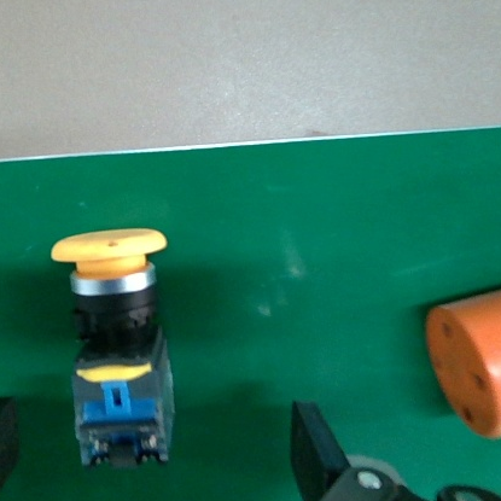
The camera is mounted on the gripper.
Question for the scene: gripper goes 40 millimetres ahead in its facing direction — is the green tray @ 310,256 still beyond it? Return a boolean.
False

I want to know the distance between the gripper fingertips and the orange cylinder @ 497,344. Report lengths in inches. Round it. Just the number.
4

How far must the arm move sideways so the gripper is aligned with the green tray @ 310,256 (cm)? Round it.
6 to the right

